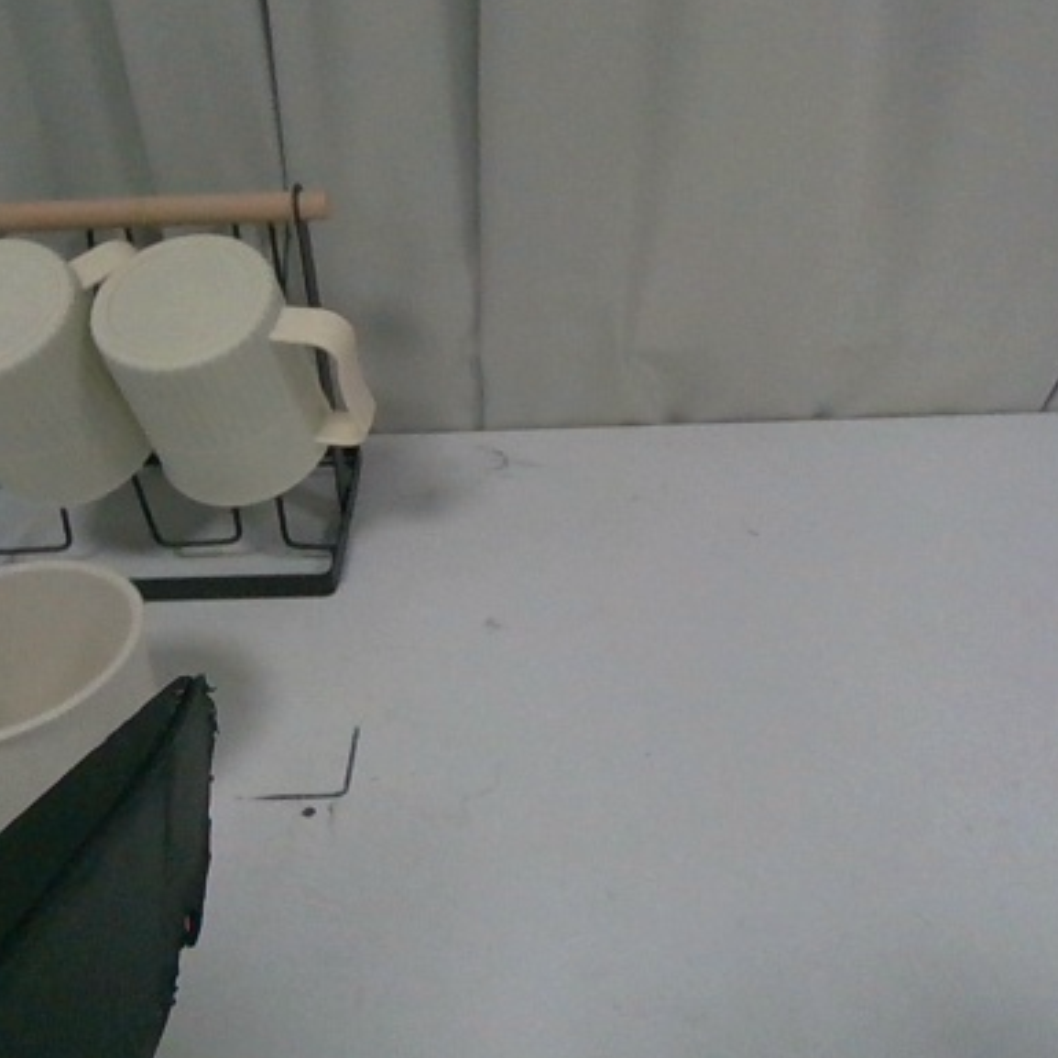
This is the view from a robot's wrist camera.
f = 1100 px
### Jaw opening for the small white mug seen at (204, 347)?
About 86mm

